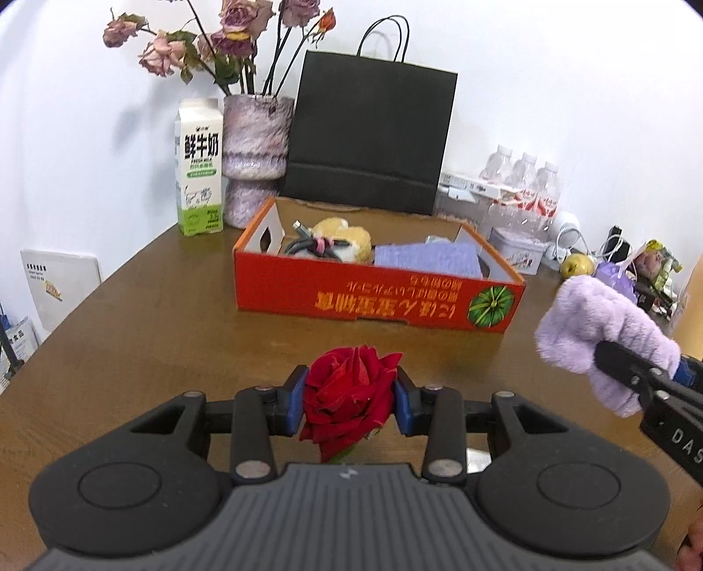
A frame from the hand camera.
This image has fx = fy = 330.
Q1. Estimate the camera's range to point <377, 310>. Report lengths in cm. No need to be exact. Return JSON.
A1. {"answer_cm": 35}

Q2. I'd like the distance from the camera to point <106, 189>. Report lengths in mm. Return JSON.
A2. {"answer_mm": 619}

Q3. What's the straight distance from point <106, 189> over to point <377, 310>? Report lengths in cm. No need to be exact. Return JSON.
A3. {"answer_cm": 74}

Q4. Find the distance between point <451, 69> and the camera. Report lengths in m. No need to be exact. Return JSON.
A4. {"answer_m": 0.51}

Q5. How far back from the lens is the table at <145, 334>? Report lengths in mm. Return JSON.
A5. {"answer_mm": 286}

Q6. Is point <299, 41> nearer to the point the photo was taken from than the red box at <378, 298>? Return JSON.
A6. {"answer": false}

